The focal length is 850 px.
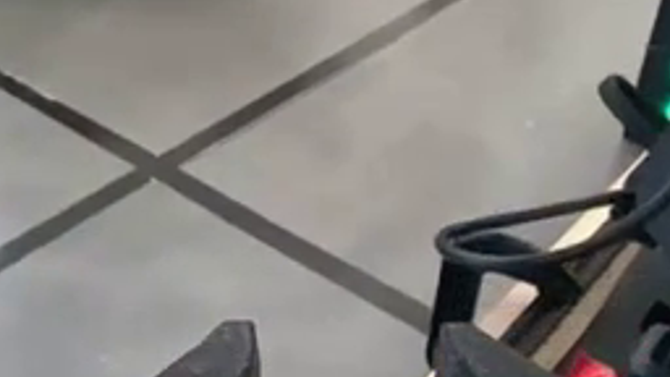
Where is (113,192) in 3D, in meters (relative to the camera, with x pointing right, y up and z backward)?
(-0.577, -0.011, -2.175)

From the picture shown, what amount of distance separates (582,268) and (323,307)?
49.10 inches

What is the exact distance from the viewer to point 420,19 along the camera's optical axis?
3.046 m

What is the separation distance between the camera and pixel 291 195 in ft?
7.173

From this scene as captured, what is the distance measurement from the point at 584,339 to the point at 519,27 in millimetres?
2543

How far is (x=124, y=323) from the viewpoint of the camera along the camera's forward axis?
179.3 centimetres

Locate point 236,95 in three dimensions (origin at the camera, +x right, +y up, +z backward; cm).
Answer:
(-30.4, 28.3, -259.9)

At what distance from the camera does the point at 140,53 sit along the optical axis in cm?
280.9

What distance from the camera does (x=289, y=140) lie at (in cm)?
239.8

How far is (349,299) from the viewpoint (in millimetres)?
1876

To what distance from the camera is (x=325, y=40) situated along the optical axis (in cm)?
290.7

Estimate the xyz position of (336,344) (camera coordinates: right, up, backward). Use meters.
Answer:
(0.000, -0.325, -1.761)

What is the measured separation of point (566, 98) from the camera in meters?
2.611

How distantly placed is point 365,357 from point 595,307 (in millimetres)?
1151

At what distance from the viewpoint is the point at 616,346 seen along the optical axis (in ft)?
1.947

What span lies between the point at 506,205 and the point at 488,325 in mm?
1606
